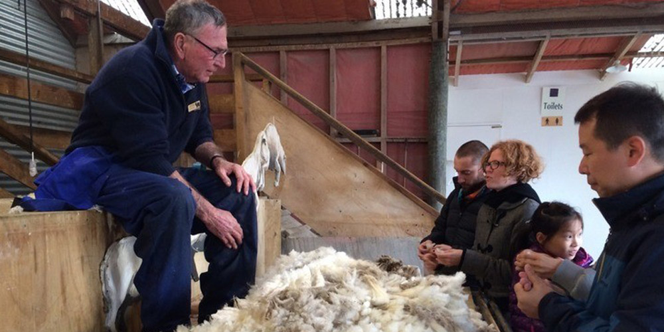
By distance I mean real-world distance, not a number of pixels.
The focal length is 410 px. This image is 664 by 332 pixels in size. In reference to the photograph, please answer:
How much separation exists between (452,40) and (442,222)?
3410 mm

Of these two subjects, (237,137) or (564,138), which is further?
(564,138)

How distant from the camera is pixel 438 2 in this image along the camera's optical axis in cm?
461

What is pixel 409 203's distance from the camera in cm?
379

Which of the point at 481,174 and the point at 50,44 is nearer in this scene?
the point at 481,174

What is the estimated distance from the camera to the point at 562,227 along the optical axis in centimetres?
154

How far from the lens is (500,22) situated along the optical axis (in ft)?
15.8

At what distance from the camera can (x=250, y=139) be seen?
4082 millimetres

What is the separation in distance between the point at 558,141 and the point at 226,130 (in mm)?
4961

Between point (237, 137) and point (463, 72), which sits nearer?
point (237, 137)

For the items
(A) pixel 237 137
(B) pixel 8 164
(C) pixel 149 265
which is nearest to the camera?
(C) pixel 149 265

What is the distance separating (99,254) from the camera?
143cm

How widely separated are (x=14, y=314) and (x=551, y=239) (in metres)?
1.76

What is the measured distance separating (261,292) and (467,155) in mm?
1337

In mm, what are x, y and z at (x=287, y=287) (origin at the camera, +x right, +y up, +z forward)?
(-144, -396, 1334)

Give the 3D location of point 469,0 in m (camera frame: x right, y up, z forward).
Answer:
(1.58, 1.90, 4.69)

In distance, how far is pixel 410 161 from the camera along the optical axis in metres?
5.41

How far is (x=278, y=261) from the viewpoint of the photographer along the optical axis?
1882mm

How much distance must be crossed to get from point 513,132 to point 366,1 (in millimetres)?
3140

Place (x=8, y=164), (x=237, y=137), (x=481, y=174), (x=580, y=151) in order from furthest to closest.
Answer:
(x=580, y=151)
(x=237, y=137)
(x=8, y=164)
(x=481, y=174)

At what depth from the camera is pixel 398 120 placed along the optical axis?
542 centimetres

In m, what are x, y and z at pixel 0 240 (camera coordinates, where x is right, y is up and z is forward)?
(-0.86, -0.19, 1.06)

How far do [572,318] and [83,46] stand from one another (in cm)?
663
